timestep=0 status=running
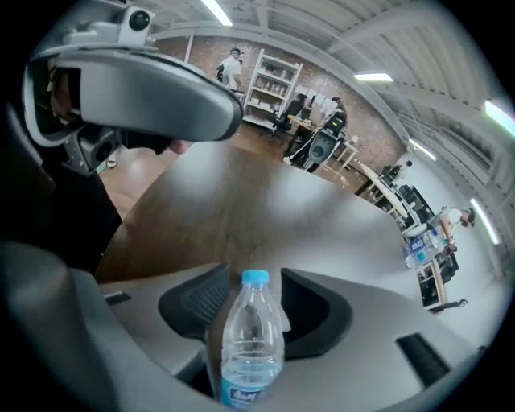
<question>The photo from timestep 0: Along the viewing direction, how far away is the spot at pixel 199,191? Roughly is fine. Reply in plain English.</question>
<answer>Seen from the camera, the spot at pixel 199,191 lies at a depth of 23 cm.</answer>
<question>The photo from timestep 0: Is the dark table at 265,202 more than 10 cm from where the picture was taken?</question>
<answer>Yes</answer>
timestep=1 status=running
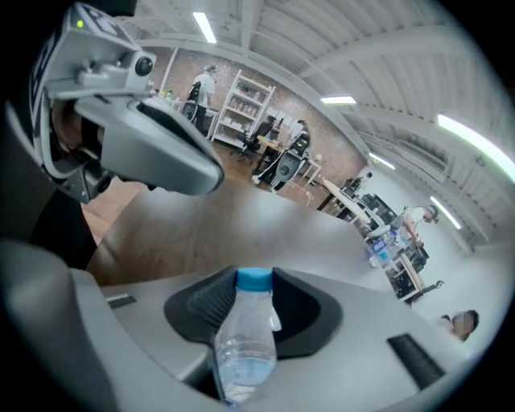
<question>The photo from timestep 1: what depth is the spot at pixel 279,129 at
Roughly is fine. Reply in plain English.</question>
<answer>The estimated depth of the spot at pixel 279,129 from the camera is 223 cm.</answer>
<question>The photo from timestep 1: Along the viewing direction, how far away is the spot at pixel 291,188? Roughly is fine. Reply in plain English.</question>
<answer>The spot at pixel 291,188 sits 322 cm from the camera.</answer>
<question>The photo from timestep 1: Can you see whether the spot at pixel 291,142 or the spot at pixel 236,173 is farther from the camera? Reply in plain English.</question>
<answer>Of the spot at pixel 291,142 and the spot at pixel 236,173, the more distant from the viewpoint is the spot at pixel 236,173.</answer>
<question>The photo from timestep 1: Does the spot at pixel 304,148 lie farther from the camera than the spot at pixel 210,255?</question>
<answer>Yes</answer>
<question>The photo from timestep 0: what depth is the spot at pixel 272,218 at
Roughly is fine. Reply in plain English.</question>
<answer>Relative to the camera, the spot at pixel 272,218 sits at a depth of 25 cm.</answer>
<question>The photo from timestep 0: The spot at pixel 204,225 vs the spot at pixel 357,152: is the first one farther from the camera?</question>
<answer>No</answer>
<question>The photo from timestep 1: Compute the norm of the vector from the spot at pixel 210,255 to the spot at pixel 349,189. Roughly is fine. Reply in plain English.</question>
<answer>The distance of the spot at pixel 210,255 from the spot at pixel 349,189 is about 447 cm.</answer>
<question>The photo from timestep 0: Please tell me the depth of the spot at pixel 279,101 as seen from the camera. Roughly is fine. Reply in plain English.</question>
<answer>The distance from the camera to the spot at pixel 279,101 is 276 cm.</answer>
